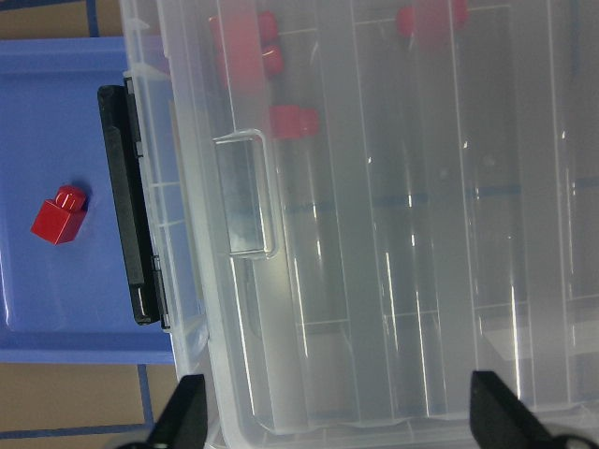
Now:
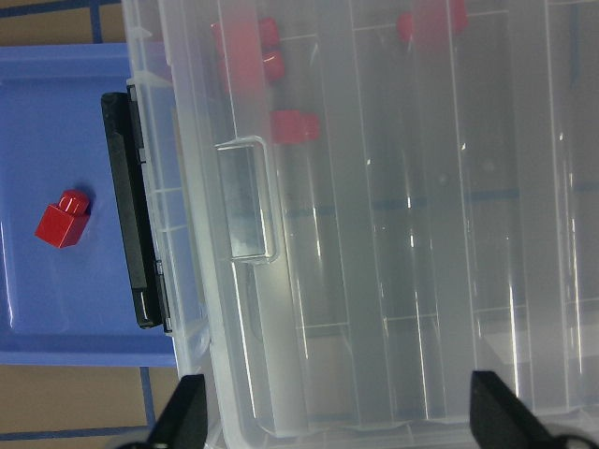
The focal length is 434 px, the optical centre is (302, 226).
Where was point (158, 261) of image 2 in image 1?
[156, 256]
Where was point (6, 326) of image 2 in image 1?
[2, 324]
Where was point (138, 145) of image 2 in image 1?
[135, 139]
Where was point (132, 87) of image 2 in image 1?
[129, 79]
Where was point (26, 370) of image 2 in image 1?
[23, 368]
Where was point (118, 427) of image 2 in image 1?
[116, 425]
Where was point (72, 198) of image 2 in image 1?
[68, 194]
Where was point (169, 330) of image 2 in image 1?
[167, 327]
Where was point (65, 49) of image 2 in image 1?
[62, 43]
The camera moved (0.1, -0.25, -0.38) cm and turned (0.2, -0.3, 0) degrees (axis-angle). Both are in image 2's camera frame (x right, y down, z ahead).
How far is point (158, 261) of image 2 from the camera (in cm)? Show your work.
In image 1: (156, 256)
Lens distortion: small
Without the rotation = (156, 256) rotated by (-0.2, 0.3, 0) degrees = (158, 257)
Parallax in y = 257 - 261 = -4 px, too small to triangulate
Depth by eye ≈ 30.9 cm
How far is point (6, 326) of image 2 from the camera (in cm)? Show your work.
In image 1: (2, 324)
Lens distortion: small
Without the rotation = (2, 324) rotated by (-0.2, 0.3, 0) degrees = (5, 325)
Parallax in x = 5 - 6 = -1 px, too small to triangulate
Depth by eye ≈ 48.7 cm
